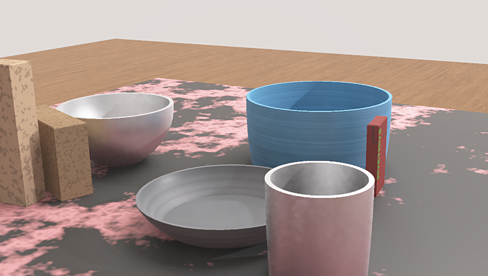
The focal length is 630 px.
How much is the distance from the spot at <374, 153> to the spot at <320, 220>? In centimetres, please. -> 16.0 cm
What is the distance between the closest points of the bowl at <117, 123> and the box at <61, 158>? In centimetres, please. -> 0.6 cm
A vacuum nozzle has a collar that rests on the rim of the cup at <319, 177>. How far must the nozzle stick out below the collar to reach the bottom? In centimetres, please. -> 5.7 cm
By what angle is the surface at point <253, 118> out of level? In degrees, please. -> 89°
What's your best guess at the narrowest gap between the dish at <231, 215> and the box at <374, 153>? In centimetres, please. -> 5.1 cm
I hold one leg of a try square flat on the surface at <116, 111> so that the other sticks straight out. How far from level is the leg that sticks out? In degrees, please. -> 15°
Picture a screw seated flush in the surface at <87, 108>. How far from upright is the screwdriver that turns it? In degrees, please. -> 82°
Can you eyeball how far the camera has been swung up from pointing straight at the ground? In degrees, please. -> 74°
